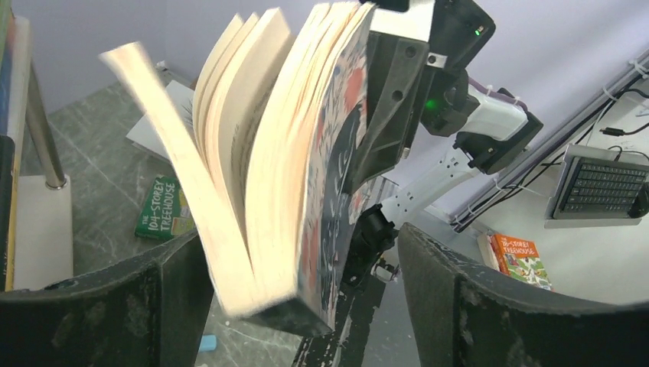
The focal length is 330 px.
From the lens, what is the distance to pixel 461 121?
14.91 inches

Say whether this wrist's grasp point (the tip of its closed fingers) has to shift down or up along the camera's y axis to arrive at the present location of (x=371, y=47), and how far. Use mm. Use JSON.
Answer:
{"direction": "up", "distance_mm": 118}

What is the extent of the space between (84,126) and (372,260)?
0.71 m

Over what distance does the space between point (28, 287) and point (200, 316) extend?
0.51 m

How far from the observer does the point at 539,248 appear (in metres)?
0.99

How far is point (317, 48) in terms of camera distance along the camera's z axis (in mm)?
120

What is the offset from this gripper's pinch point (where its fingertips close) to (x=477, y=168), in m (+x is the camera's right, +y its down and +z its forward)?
(0.274, -0.047, 0.422)

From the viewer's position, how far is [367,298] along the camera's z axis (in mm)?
710

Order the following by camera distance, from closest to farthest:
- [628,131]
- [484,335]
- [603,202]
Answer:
[484,335], [628,131], [603,202]

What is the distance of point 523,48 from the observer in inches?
26.17

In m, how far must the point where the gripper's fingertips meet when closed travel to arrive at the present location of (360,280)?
0.61

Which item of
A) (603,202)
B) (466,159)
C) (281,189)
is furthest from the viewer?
(603,202)

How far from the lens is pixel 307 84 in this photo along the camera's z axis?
112 millimetres

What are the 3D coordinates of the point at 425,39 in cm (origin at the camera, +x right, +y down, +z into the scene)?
(7.2, -10.4, 23.2)

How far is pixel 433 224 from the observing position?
93.4 centimetres

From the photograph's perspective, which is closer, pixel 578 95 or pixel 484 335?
pixel 484 335

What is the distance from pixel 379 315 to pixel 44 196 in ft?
2.14

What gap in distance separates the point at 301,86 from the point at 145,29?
95.1 centimetres

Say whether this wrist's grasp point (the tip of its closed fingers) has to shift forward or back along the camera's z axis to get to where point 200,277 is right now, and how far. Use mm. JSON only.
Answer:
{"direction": "back", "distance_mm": 31}

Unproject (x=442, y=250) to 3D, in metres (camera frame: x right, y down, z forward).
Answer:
(0.038, 0.021, 0.105)

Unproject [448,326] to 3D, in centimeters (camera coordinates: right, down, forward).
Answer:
(3.2, 3.7, 8.5)

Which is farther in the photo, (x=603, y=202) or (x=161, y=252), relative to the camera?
(x=603, y=202)

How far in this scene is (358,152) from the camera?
0.733 feet

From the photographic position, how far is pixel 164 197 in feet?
2.16

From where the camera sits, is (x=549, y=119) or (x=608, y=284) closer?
(x=549, y=119)

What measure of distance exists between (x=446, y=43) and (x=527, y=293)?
0.939 ft

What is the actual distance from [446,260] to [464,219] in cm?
90.4
